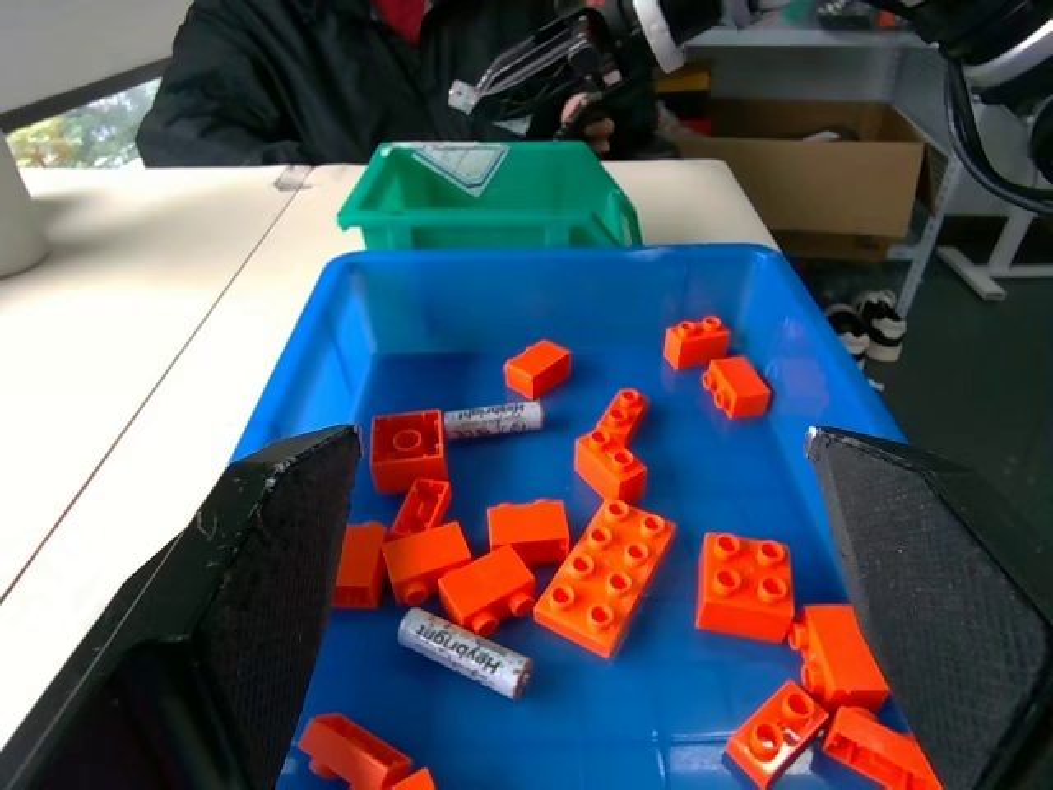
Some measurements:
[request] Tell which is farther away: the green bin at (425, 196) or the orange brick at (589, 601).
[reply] green bin
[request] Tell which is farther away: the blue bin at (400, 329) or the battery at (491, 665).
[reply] blue bin
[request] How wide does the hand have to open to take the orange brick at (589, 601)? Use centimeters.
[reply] 2.9
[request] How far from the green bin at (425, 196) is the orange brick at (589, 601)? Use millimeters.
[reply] 313
